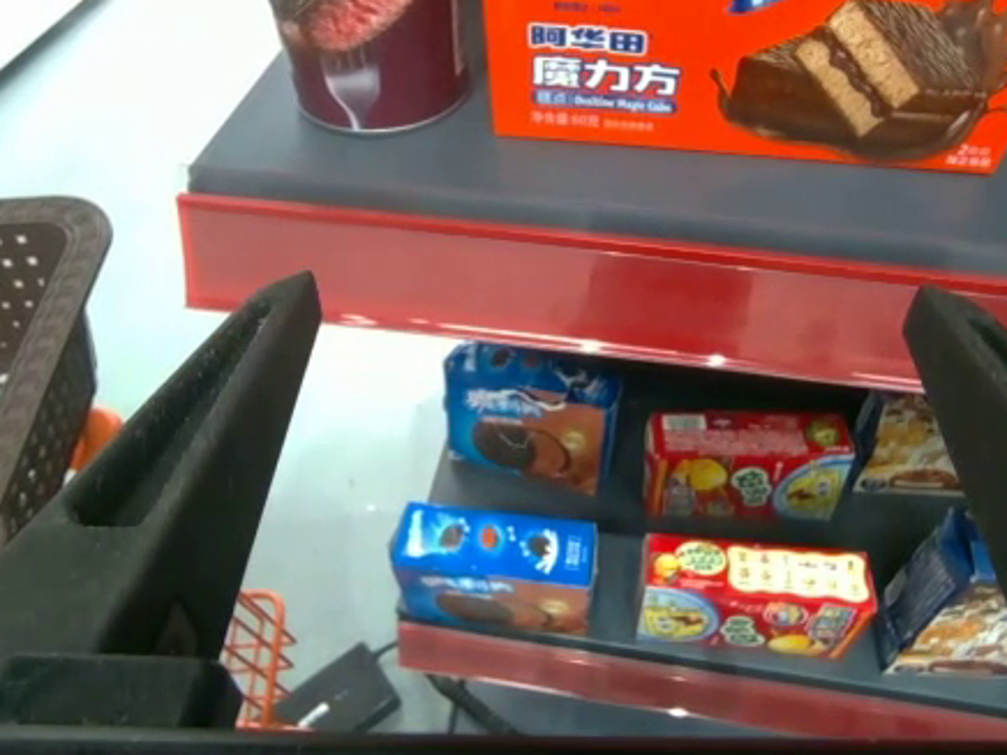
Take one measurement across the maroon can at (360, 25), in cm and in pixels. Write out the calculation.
Real size ≈ 6.0 cm
Edge pixels: (280, 30), (457, 19)
Size in the image = √((457 − 280)² + (30 − 19)²) = 177 px
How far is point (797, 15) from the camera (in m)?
0.220
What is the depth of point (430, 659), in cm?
55.3
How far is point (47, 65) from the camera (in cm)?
185.8
